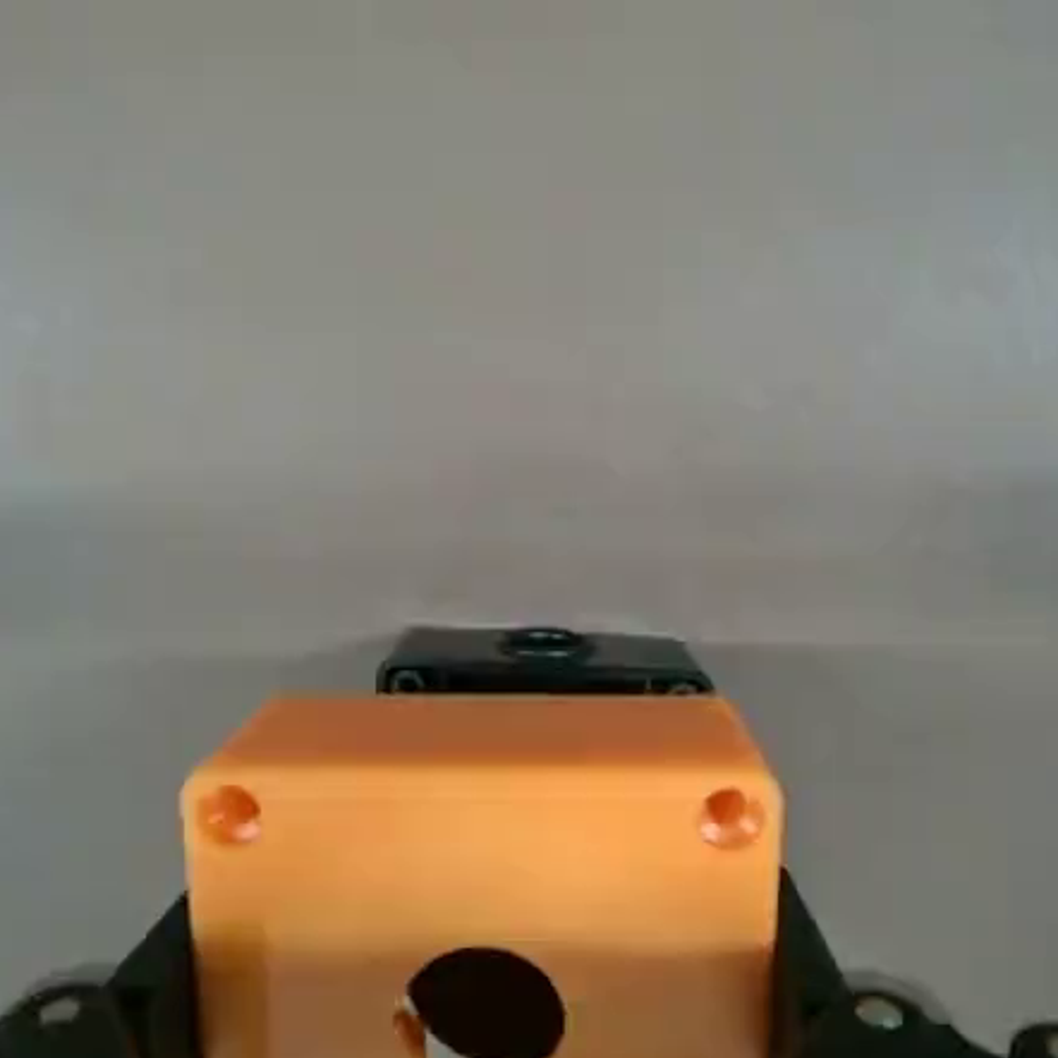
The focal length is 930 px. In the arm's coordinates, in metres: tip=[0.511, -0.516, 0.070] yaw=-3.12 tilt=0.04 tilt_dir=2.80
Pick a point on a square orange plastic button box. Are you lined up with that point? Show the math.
Square orange plastic button box: pixel (487, 915)
Where the gripper would land: (503, 888)
Offset right in the image: about -0.001 m
Offset up in the image: about 0.014 m (measured in the arm's xy plane; from this camera angle, the point appears below the landing spot)
Image right, in the arm's axes = (cos(yaw), sin(yaw)) = (cos(-3.12), sin(-3.12)) = (-1.000, -0.022)
Image up, in the arm's axes = (-sin(yaw), cos(yaw)) = (0.022, -1.000)
Move = offset right * image right + offset up * image up = -0.001 * (-1.000, -0.022) + 0.014 * (0.022, -1.000) = (0.001, -0.014) m
Target = tip + move = (0.511, -0.516) + (0.001, -0.014) = (0.512, -0.530) m
Length of the move = sqrt(0.001^2 + (-0.014)^2) = 0.014 m
Lined up (within 0.02 m)? 0.014 < 0.02, so yes
